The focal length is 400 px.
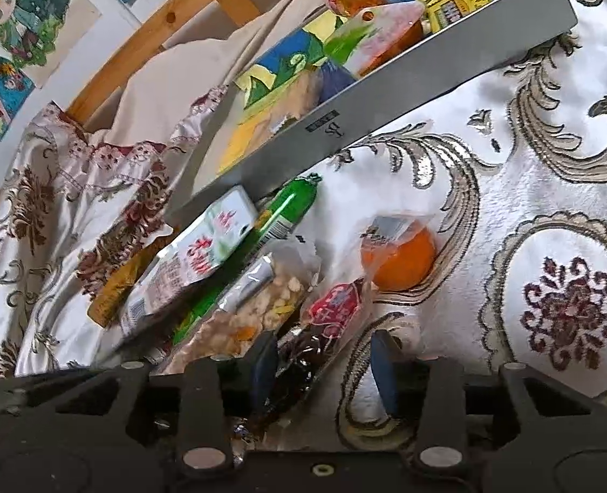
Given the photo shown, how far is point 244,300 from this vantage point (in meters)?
0.177

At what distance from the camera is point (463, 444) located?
0.187 feet

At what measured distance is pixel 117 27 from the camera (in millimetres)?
665

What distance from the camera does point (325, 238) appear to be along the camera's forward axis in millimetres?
218

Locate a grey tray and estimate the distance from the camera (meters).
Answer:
(427, 72), 0.204 meters

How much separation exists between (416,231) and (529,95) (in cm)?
10.1

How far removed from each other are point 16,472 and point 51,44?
0.944 m

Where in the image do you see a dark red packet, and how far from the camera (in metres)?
(319, 331), 0.149 metres

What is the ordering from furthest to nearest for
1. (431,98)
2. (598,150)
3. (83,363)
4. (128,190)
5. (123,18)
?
(123,18), (128,190), (83,363), (431,98), (598,150)

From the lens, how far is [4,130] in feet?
2.715

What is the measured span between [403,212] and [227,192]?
14.6 cm

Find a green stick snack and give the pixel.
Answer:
[286,207]

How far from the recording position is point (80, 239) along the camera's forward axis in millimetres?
465

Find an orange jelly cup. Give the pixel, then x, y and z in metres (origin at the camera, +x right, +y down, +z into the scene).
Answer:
(397,259), at (0.039, 0.005, 0.163)

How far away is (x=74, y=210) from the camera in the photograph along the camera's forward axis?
1.898 feet

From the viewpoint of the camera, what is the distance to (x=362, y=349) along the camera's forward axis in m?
0.148

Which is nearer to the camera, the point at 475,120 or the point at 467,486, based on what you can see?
the point at 467,486

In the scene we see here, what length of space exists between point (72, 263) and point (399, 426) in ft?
1.443

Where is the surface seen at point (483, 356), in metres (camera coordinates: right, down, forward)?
(0.060, 0.038, 0.124)

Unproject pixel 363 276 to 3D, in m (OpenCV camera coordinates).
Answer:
(0.027, 0.013, 0.177)

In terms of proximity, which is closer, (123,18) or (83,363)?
(83,363)
